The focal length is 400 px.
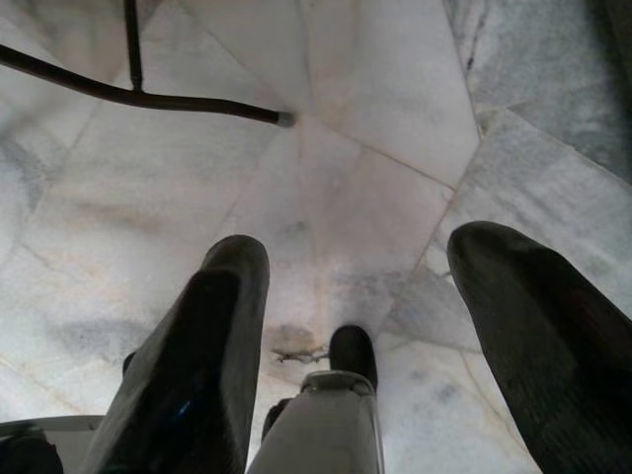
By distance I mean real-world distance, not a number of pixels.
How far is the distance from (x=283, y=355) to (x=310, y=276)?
13.5 centimetres

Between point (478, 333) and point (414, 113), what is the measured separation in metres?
0.623

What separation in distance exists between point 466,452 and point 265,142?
58.1cm

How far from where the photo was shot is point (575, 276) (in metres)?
0.070

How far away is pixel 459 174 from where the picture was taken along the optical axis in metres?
0.644

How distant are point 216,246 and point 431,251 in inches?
22.83

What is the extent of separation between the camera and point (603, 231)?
617 millimetres

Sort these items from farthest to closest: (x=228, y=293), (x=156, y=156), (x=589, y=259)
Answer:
(x=156, y=156)
(x=589, y=259)
(x=228, y=293)

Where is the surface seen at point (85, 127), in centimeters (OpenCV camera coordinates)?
(-41.9, -19.7, 72.4)

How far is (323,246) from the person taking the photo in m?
0.653

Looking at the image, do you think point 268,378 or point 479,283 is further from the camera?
point 268,378

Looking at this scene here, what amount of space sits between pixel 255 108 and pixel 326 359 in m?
0.413

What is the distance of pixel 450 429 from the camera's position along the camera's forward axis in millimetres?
608

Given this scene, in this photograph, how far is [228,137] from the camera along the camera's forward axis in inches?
27.15

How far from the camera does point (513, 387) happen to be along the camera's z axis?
0.077 metres

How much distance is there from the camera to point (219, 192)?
2.235ft

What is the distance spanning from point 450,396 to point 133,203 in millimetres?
608

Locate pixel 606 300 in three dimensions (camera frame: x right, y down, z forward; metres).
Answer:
(0.048, 0.011, 0.066)

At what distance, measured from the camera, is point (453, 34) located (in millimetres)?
671

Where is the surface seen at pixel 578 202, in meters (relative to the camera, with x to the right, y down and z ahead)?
(0.408, -0.052, 0.624)

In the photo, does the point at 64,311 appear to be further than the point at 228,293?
Yes

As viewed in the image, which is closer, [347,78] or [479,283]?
[479,283]

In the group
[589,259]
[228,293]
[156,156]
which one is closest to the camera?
[228,293]
